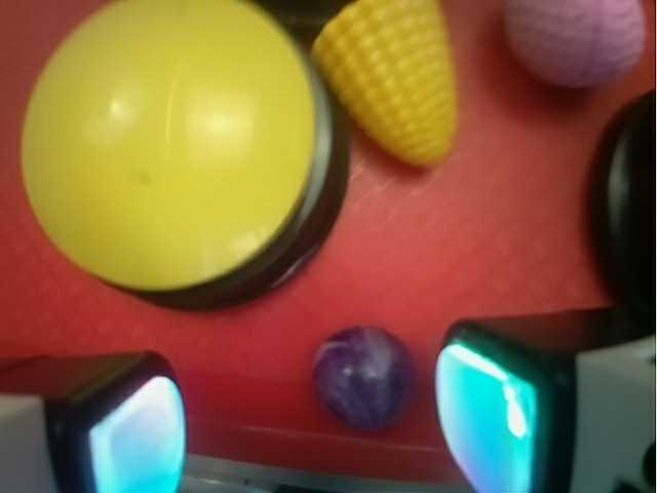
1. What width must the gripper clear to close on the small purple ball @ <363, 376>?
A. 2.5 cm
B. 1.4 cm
A.
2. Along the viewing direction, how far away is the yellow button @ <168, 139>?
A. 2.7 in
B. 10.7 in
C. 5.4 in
A.
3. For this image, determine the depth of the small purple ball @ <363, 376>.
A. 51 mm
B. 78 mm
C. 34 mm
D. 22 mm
B.
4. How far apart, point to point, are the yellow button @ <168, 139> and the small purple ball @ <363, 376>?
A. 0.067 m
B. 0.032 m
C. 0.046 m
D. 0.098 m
A.
